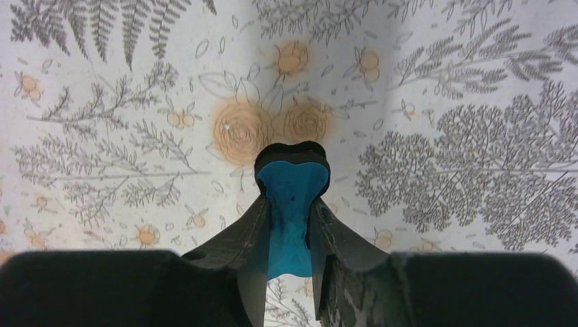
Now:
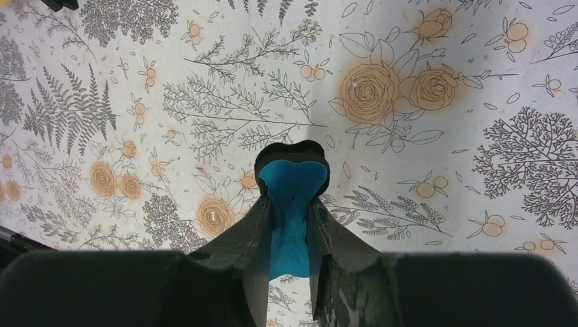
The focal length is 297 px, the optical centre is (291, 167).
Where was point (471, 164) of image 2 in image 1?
[354, 189]
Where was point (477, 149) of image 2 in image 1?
[356, 175]
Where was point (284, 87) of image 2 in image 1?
[155, 138]
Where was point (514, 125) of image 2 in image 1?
[384, 149]
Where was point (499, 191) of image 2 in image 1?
[382, 209]
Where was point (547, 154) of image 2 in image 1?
[415, 171]
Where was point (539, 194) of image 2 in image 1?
[414, 206]
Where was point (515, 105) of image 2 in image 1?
[381, 131]
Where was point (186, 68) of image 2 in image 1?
[34, 128]
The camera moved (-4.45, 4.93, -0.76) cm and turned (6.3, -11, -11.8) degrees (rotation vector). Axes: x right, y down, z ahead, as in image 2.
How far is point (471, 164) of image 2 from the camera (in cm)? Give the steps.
Match in image 1: (354, 189)
Lens distortion: small
With the camera's turn undone = (354, 189) rotated by (-6.3, 11, 11.8) degrees = (408, 244)
Parallax in y = 244 - 164 = 80 px
Pixels from centre = 244 - 167 = 77 px
Depth = (focal length × move down - pixels from centre × move ahead) / parallax = (297 × 4.93 - 77 × (-0.76)) / 80 = (1464.21 - (-58.52)) / 80 = 1522.73 / 80 = 19.0 cm
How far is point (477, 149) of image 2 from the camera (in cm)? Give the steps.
Match in image 1: (356, 175)
Lens distortion: small
With the camera's turn undone = (356, 175) rotated by (-6.3, 11, 11.8) degrees = (413, 230)
Parallax in y = 230 - 149 = 81 px
Pixels from centre = 230 - 167 = 63 px
Depth = (focal length × move down - pixels from centre × move ahead) / parallax = (297 × 4.93 - 63 × (-0.76)) / 81 = (1464.21 - (-47.88)) / 81 = 1512.09 / 81 = 18.7 cm
